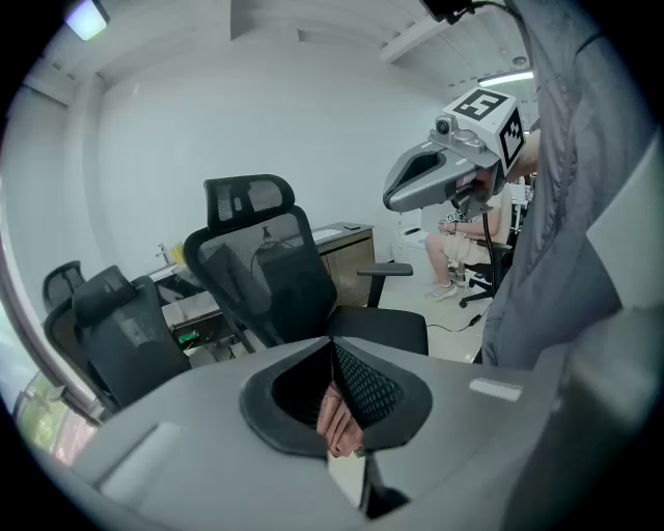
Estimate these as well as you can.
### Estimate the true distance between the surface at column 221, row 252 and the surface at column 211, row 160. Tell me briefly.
1.11 meters

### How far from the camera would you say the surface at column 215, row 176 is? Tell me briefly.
0.96 meters.

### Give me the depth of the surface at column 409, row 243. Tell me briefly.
Its depth is about 1.52 meters.

